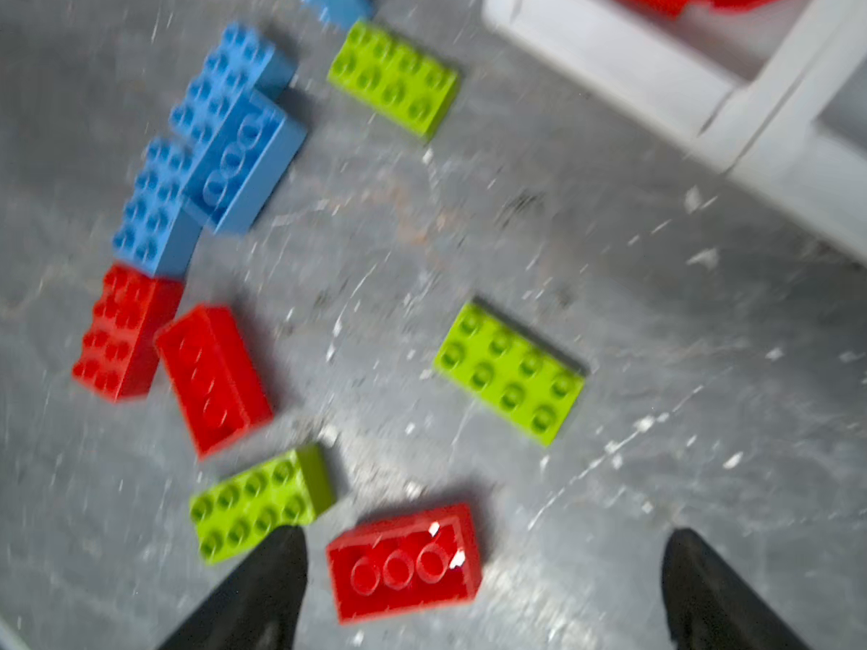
Determine whether the green brick at (x=398, y=79) is narrower than 1.9 cm. True or false?
false
Roughly how long would you say the red lego at (x=403, y=565) is? [centimetres]
about 6.8 cm
Tell me the distance from the camera to the red lego at (x=403, y=565). [centimetres]
about 21.4 cm
Compute the depth of the green brick at (x=398, y=79) in camera coordinates. [centimetres]
about 24.1 cm
